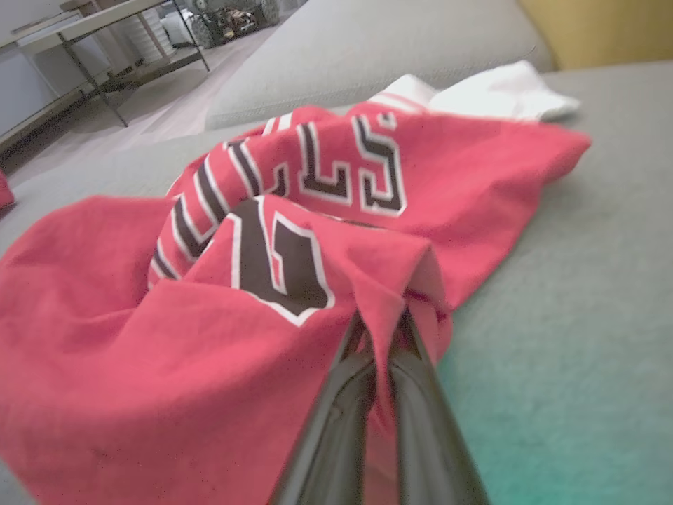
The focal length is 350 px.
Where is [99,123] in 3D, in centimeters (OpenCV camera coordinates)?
(-136.9, -74.6, 219.7)

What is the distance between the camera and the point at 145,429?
0.349 ft

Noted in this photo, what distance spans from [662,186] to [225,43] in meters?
3.41

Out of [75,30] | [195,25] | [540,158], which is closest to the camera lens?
[540,158]

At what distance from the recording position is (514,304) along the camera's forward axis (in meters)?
0.14

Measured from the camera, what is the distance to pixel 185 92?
7.081 ft

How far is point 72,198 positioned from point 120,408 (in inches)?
13.20

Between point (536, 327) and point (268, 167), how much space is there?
0.14 meters

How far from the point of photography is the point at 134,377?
0.12 meters

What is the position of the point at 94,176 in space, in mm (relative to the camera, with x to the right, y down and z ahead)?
(-254, -79, 397)

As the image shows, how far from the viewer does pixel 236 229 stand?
13.5cm

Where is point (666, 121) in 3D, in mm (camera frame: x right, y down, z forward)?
(204, -83, 193)

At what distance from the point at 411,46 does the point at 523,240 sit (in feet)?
1.49

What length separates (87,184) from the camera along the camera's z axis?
1.261ft

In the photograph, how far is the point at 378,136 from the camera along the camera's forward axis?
0.578 feet

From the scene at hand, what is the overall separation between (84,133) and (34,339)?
2.47 meters

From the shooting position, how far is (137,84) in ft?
7.51

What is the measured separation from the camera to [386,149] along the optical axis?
0.583ft

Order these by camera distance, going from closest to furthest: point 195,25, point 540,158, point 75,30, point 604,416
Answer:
point 604,416 < point 540,158 < point 75,30 < point 195,25

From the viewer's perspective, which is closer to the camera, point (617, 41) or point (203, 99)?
point (617, 41)

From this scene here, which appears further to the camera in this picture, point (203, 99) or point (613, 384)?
point (203, 99)

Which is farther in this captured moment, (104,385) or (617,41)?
(617,41)

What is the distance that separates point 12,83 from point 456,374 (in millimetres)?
2751
